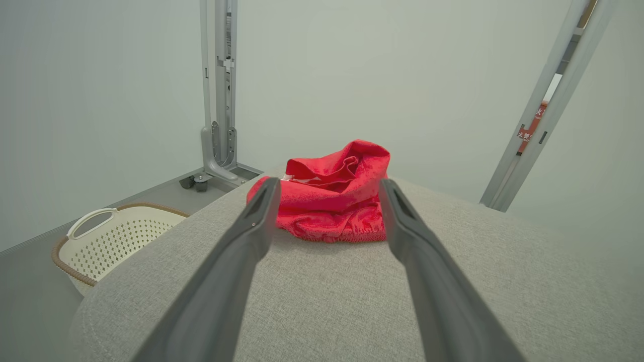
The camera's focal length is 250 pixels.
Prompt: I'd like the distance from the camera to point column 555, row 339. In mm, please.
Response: 237 millimetres

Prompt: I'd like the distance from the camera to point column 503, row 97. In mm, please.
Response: 666 millimetres

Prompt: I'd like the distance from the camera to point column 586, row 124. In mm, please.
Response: 600 millimetres

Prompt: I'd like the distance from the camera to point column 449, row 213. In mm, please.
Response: 428 millimetres

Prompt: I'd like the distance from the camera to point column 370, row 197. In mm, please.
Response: 334 millimetres

